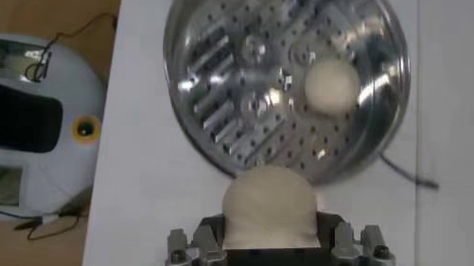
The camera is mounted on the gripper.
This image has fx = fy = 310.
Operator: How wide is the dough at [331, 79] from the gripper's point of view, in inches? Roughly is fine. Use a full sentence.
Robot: The dough at [331, 79] is roughly 3 in across.
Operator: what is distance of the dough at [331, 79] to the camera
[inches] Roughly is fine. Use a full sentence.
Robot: Measured from the camera, the dough at [331, 79] is 16 in away.
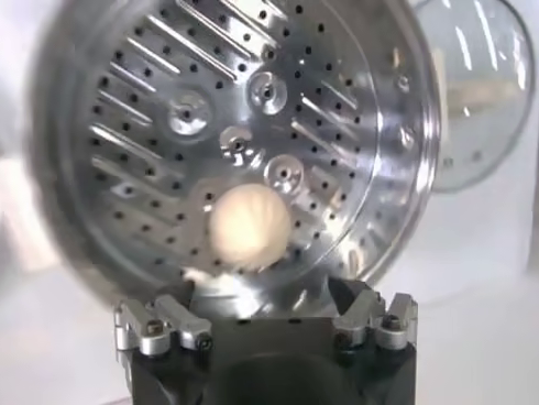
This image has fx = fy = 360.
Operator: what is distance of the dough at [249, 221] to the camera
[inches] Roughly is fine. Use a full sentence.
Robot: Measured from the camera, the dough at [249, 221] is 12 in away.
